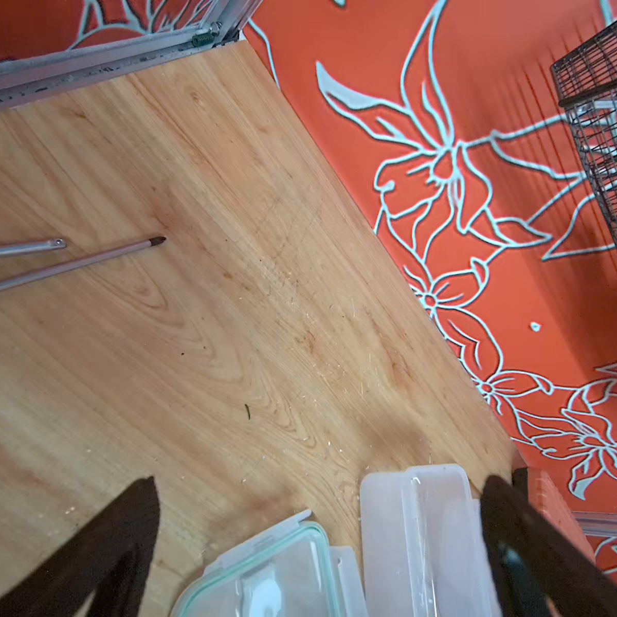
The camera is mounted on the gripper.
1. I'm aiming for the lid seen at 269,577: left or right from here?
Left.
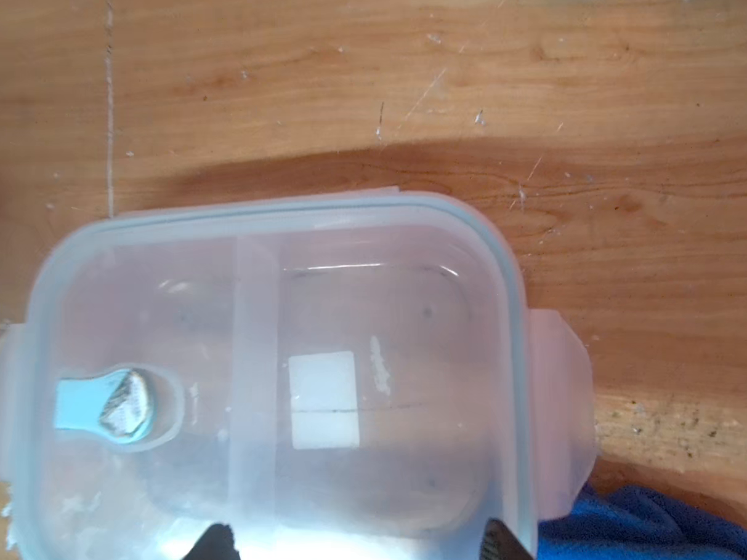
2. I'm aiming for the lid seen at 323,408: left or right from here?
Left.
